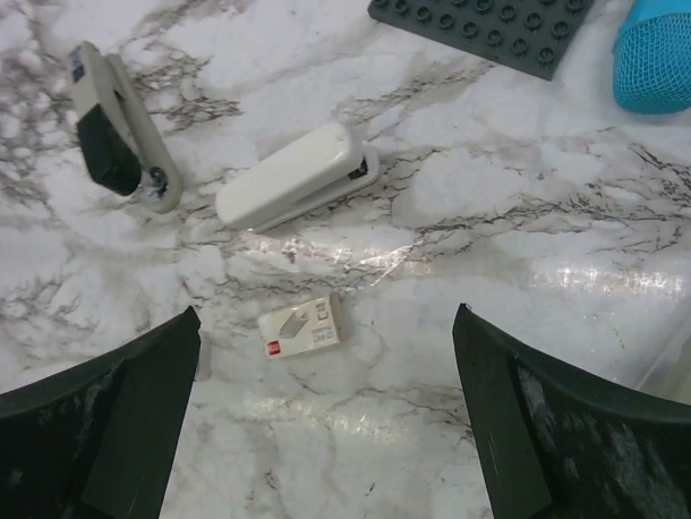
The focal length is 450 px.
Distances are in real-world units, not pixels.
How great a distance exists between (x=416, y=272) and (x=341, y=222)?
2.37 inches

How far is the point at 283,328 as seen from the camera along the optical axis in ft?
0.938

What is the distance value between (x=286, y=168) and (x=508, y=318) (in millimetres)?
156

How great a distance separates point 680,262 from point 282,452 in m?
0.260

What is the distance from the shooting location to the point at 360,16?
0.307 metres

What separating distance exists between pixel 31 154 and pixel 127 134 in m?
0.154

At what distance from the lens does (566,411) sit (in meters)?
0.075

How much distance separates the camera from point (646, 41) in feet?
0.693

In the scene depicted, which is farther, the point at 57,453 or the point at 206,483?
the point at 206,483

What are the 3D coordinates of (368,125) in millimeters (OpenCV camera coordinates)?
(15, -89, 297)

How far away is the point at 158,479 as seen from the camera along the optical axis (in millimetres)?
114

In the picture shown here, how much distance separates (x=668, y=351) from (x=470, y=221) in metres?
0.123

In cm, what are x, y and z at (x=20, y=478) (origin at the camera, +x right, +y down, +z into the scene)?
(-5.0, 3.4, 6.7)

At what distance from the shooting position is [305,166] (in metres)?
0.256

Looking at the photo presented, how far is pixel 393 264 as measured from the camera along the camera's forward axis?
28.2cm

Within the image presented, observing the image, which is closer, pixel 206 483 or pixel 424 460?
pixel 424 460

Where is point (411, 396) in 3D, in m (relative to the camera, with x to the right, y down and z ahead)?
(0.040, 0.083, 0.270)

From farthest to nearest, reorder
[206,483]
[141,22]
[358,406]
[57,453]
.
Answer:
[141,22]
[206,483]
[358,406]
[57,453]

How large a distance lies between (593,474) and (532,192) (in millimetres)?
217

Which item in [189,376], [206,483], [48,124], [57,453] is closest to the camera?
[57,453]

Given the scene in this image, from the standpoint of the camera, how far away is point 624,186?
0.797ft

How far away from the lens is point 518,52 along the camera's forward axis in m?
0.257

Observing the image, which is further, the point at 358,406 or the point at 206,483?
the point at 206,483
